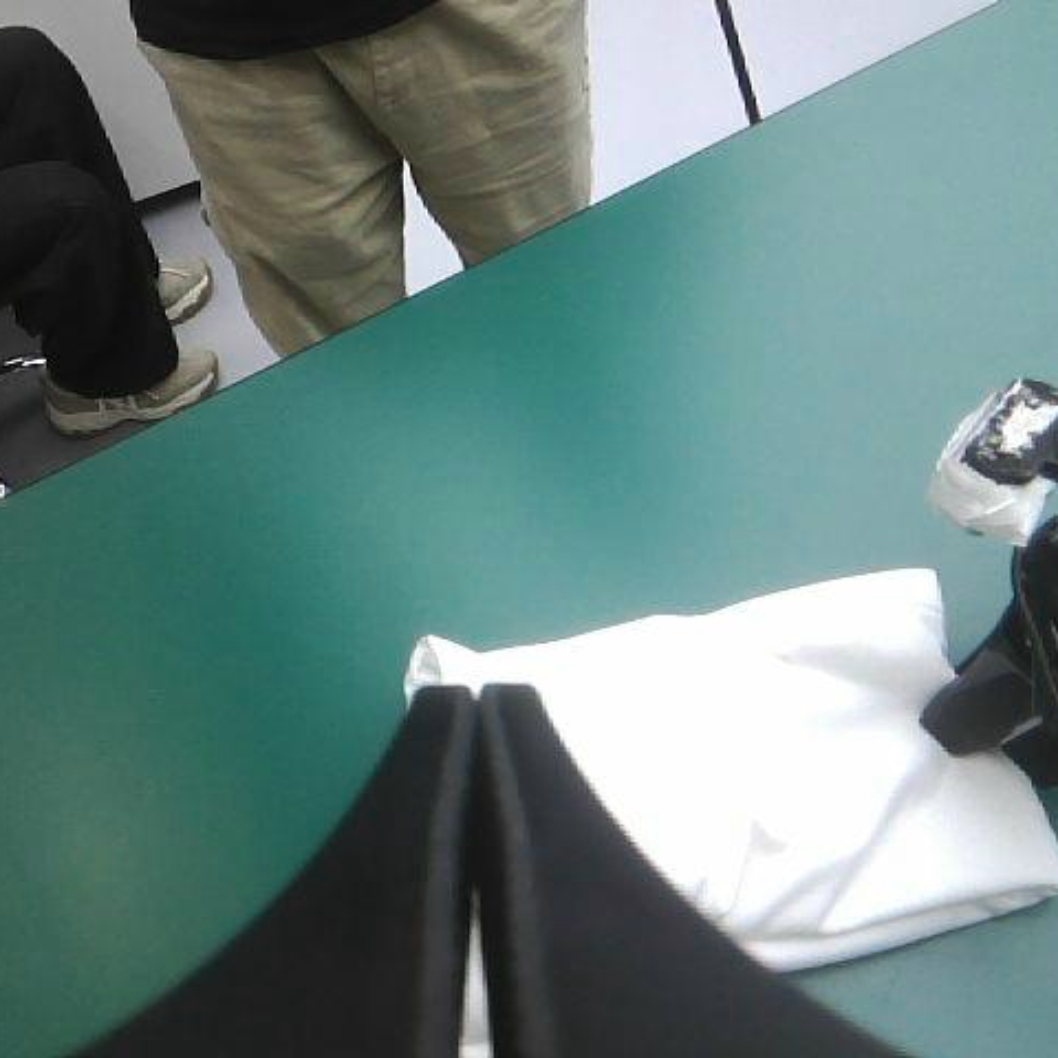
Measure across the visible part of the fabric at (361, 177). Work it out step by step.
Physical size ≈ 33.3 cm
Edge pixels: (205, 202), (588, 142)
Size in the image = √((588 − 205)² + (202 − 142)²) = 388 px
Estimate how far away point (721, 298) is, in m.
0.65
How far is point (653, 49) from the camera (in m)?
1.95
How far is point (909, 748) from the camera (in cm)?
46.4
